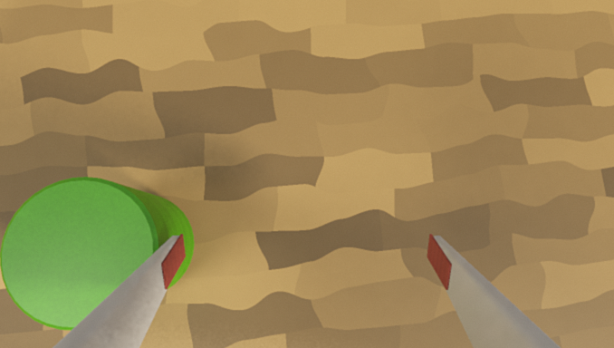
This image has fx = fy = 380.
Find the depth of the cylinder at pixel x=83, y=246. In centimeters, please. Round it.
Roughly 10cm.
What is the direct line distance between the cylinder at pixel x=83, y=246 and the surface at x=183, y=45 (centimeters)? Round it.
My estimate is 9cm.
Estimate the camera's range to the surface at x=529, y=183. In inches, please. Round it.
It's roughly 6in from the lens.
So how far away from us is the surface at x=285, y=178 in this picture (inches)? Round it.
The depth is 6in.
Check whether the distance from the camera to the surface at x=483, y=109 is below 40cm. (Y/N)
Y
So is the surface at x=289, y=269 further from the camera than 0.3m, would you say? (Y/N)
N
